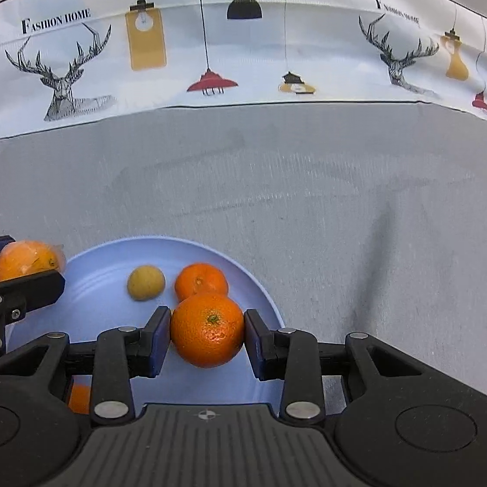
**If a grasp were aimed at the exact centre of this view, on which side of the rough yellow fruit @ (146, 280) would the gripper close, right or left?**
right

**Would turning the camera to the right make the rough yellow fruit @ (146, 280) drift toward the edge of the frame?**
yes

